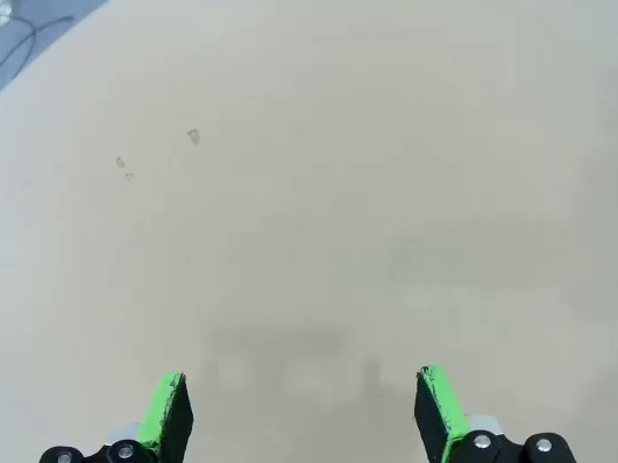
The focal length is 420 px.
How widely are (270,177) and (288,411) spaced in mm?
146

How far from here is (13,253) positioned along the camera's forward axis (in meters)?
0.272

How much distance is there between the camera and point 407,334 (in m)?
0.243

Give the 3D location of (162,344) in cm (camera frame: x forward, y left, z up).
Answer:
(25.1, 9.3, -7.1)

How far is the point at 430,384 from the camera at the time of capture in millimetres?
121

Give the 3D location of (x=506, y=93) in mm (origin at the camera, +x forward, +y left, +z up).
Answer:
(270, -141, 100)

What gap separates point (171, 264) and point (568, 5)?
387 millimetres

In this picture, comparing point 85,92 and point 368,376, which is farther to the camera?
point 85,92

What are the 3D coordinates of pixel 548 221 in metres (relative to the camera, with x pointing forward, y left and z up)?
(0.251, -0.160, 0.009)

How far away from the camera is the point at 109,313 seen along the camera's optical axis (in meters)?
0.257

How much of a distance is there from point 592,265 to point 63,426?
0.389 m

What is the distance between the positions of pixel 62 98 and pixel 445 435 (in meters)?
0.349

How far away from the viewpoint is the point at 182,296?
0.842 feet

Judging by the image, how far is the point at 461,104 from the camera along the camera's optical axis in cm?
27.0

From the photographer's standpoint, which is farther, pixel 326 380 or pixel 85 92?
pixel 85 92

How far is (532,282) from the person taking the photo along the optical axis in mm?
245

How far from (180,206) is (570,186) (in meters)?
0.267

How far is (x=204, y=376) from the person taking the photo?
24.6 centimetres

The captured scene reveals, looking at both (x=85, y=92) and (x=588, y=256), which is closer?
(x=588, y=256)

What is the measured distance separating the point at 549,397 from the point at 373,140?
0.205m

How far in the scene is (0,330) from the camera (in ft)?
0.856
